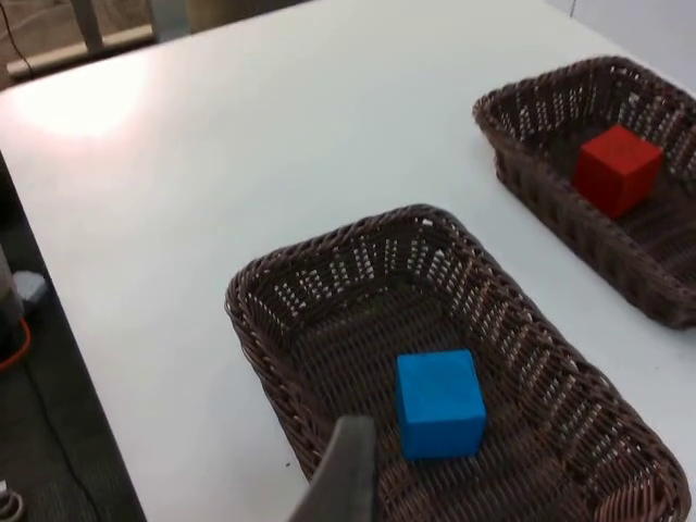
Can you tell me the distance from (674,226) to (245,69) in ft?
1.624

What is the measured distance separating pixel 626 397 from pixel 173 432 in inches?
12.75

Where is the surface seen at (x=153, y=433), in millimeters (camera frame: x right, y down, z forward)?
(-134, 108, 465)

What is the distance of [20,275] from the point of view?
1.518m

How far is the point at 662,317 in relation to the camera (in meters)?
0.512

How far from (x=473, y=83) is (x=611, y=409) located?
1.534ft

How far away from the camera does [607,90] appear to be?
2.168 ft

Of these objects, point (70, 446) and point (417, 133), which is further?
point (70, 446)

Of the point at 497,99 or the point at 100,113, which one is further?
the point at 100,113

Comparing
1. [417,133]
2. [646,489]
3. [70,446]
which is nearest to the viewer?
[646,489]

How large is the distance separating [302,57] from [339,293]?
39.6cm

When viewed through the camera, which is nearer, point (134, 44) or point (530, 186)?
point (530, 186)

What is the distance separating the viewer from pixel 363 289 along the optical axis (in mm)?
529

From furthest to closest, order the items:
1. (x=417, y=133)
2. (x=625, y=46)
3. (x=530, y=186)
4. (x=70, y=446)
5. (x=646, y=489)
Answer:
(x=70, y=446) > (x=625, y=46) > (x=417, y=133) > (x=530, y=186) > (x=646, y=489)

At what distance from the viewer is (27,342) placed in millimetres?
1453

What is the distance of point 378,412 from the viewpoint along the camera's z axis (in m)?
0.463

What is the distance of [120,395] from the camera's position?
0.487 meters

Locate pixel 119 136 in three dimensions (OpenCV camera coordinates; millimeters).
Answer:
(-237, -150, 696)

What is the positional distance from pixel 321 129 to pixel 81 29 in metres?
1.886

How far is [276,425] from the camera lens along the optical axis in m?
0.467

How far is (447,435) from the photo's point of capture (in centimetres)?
41.4

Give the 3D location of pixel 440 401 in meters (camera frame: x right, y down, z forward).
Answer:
(0.058, 0.075, 0.407)

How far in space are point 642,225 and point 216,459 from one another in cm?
40.4
